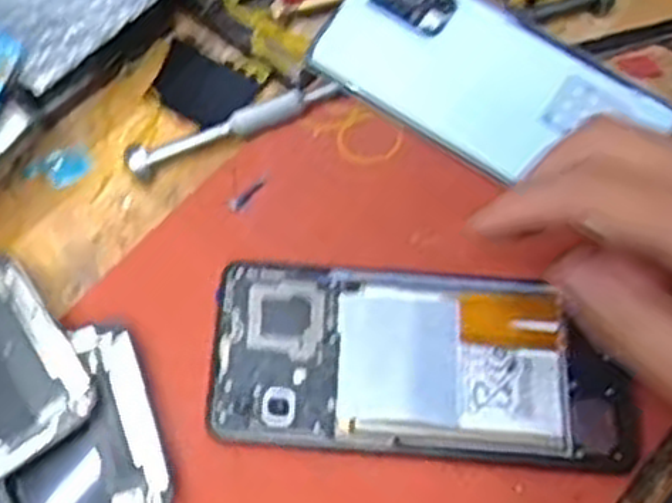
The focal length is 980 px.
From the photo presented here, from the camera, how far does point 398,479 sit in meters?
0.369

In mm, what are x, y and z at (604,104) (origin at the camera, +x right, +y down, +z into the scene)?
(115, -64, 430)

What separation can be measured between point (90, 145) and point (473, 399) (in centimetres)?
19.5

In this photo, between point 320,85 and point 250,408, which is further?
point 320,85

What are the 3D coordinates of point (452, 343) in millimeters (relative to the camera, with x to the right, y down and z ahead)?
(44, 34, 384)

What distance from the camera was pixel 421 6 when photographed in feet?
1.434

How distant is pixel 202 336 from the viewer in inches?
15.06

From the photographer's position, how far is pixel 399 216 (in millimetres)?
418

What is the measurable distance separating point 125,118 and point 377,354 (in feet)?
0.509

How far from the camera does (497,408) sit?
37.7cm

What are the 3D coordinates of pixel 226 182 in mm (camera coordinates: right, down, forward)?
(-47, -30, 415)

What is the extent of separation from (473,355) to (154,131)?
0.548 feet

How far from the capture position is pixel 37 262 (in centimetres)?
40.1

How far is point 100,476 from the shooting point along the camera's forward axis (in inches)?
13.66

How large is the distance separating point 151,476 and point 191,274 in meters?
0.083

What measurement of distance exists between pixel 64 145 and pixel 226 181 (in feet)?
0.247

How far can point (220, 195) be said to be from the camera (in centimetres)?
41.2

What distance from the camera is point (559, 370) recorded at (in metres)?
0.384

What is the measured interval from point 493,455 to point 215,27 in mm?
226
